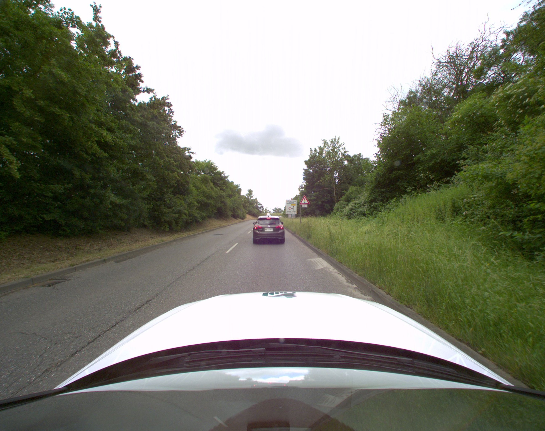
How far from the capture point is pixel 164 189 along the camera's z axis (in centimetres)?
1484

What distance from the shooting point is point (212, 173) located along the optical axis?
1223 inches

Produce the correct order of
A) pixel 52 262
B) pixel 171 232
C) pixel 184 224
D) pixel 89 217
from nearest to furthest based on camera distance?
pixel 52 262 < pixel 89 217 < pixel 171 232 < pixel 184 224

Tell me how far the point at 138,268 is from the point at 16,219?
16.1 ft

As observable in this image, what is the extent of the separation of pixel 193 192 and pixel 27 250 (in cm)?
1344

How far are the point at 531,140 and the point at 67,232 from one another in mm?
13304

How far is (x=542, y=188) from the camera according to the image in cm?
301

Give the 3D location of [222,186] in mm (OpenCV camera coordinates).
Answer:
(-8232, -4194, 31140)

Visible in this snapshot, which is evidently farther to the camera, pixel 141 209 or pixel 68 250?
pixel 141 209

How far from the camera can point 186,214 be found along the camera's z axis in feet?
55.4

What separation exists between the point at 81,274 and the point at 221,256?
3842mm

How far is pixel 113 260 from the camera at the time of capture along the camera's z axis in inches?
273

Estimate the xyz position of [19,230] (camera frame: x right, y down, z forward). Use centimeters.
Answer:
(-869, 53, 689)

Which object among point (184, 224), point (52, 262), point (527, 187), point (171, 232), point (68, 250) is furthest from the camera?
point (184, 224)

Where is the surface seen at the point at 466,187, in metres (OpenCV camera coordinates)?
(6.85, -0.94, 7.35)

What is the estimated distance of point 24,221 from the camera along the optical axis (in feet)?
22.3

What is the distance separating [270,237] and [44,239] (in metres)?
8.63

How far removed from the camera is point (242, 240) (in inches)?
494

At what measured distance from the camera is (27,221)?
687 cm

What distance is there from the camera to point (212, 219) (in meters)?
30.0

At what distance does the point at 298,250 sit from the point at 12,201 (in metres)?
10.7

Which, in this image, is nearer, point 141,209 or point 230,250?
point 230,250

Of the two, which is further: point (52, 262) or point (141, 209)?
point (141, 209)
